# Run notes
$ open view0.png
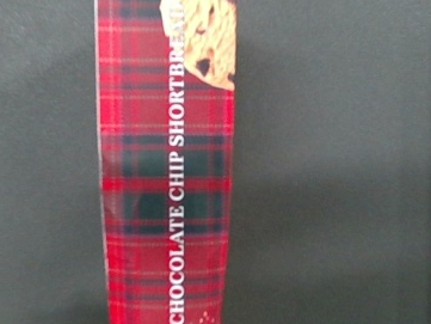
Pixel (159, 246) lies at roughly 13 cm from the camera.
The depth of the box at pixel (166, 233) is 13 cm.
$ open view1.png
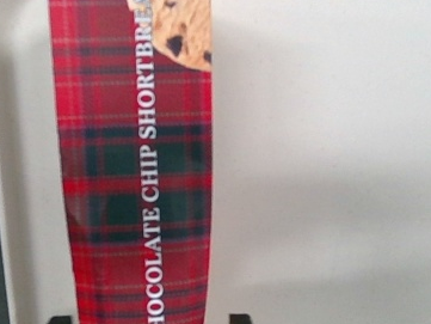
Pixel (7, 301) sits 20 cm from the camera.
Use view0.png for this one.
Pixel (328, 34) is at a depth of 23 cm.
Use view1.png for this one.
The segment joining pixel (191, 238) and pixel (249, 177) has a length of 9 cm.
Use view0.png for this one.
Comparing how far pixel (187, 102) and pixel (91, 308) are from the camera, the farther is pixel (91, 308).
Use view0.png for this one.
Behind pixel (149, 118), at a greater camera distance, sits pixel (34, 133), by 8 cm.
